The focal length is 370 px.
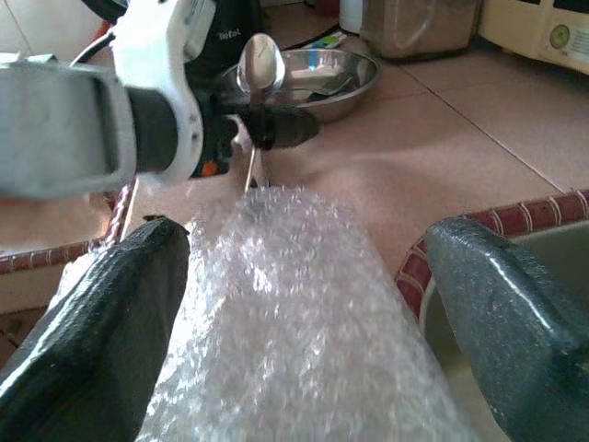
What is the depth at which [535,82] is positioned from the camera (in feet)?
1.175

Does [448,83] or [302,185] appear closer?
[302,185]

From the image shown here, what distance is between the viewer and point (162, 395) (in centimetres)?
13.2

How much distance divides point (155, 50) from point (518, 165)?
25.3 cm

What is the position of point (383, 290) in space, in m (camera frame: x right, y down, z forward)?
(0.038, 0.032, 0.152)

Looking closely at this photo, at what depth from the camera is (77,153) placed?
14.0 centimetres

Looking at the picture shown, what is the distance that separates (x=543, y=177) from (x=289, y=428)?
0.794 ft

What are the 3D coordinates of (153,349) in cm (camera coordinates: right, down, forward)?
(-2.8, 2.7, 7.3)

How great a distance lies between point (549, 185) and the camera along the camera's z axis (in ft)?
0.797

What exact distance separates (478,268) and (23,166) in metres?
0.149

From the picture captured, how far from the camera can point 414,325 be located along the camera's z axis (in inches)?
5.72

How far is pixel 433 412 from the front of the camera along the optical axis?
0.113 meters

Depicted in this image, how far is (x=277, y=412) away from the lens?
0.119 meters

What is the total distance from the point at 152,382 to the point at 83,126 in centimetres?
11.0

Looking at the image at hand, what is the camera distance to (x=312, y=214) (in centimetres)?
18.6

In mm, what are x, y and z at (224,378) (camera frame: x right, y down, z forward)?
(-25, 60, 132)

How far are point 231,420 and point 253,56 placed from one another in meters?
0.226

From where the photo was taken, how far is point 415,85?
38.8 cm

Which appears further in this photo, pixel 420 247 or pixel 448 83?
pixel 448 83

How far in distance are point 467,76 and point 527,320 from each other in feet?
1.300

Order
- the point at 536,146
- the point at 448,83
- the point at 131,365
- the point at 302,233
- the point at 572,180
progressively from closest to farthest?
the point at 131,365, the point at 302,233, the point at 572,180, the point at 536,146, the point at 448,83

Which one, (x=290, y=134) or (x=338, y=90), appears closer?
(x=290, y=134)

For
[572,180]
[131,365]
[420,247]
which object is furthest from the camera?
[572,180]
